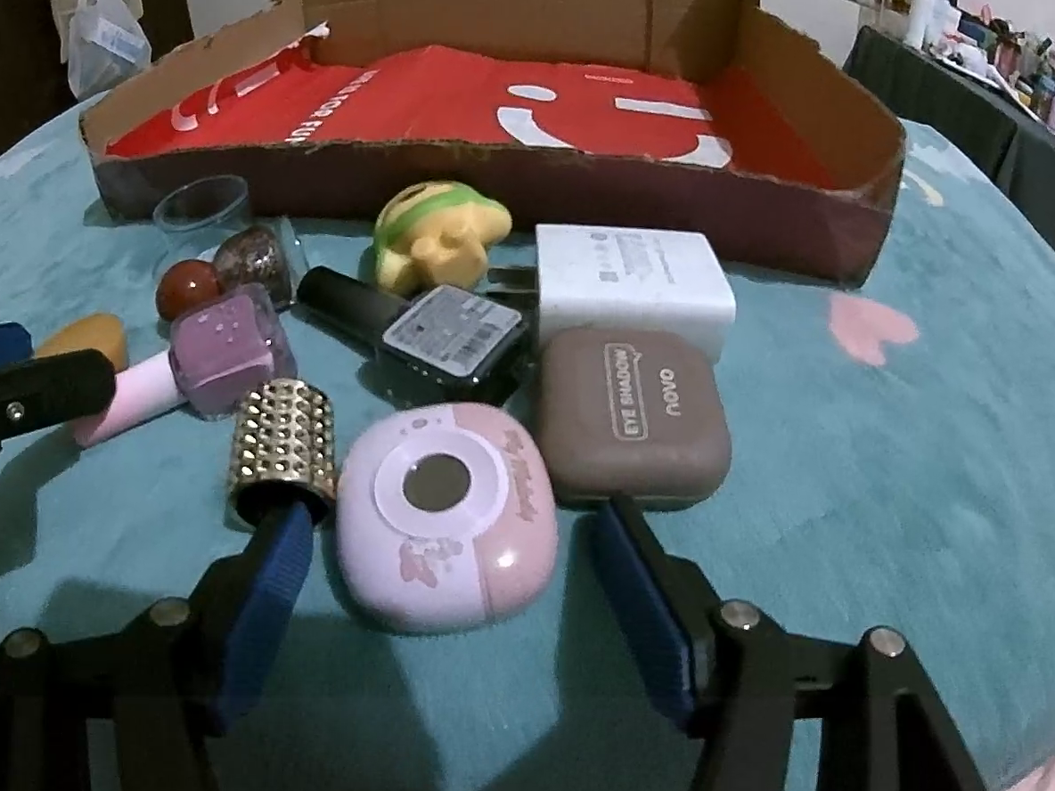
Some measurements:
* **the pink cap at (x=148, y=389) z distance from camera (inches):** 6
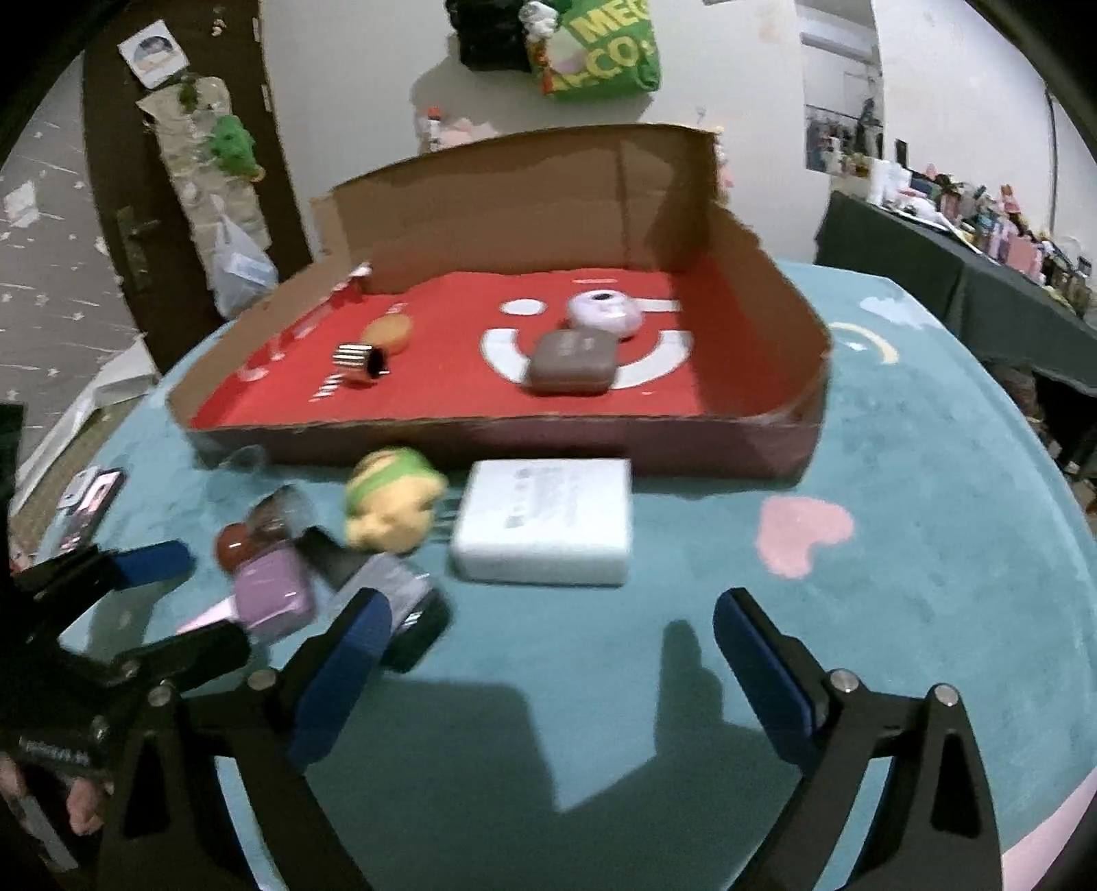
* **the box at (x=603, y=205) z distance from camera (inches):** 12
